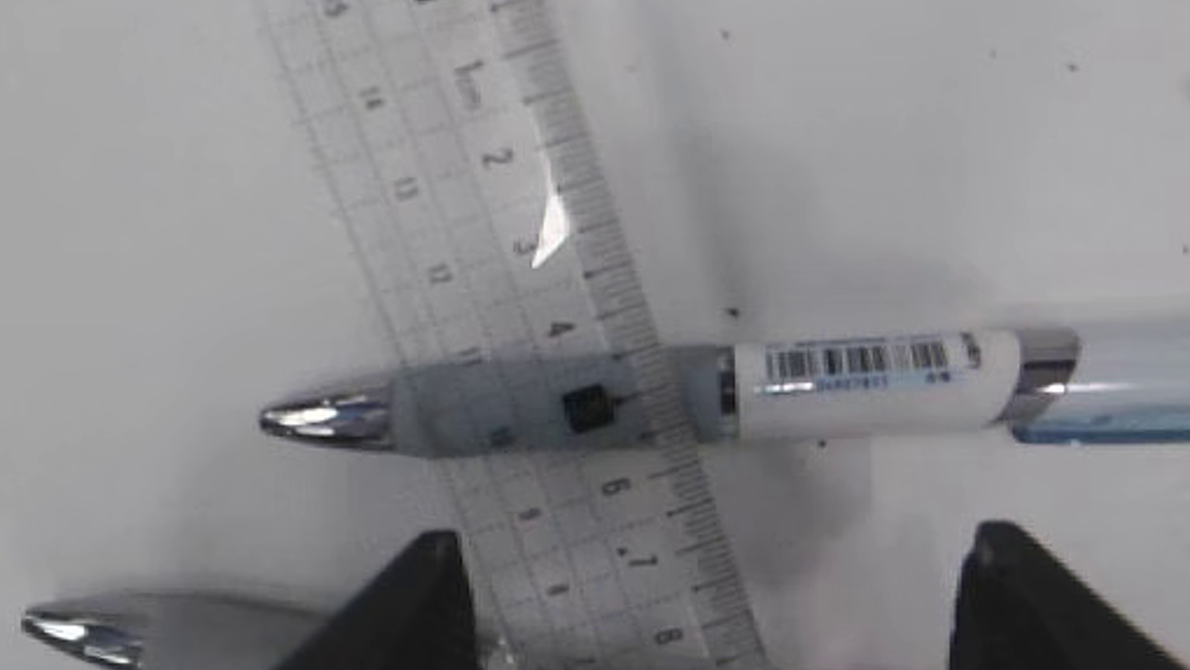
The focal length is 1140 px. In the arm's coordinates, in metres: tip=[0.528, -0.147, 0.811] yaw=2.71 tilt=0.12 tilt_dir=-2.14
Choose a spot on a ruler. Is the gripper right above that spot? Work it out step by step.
Ruler: at (533, 342)
Where the gripper would land: (705, 490)
Gap right in the picture ~ -0.020 m
Gap up in the picture ~ 0.019 m
Picture right, in the arm's axes = (cos(yaw), sin(yaw)) = (cos(2.71), sin(2.71)) = (-0.908, 0.418)
Picture up, in the arm's axes = (-sin(yaw), cos(yaw)) = (-0.418, -0.908)
Move = gap right * picture right + gap up * picture up = -0.020 * (-0.908, 0.418) + 0.019 * (-0.418, -0.908) = (0.010, -0.026) m
Goal = tip + move = (0.528, -0.147) + (0.010, -0.026) = (0.538, -0.173) m
Length of the move = sqrt(0.010**2 + (-0.026)**2) = 0.028 m
Lined up (within 0.02 m)? 0.028 >= 0.02, so no
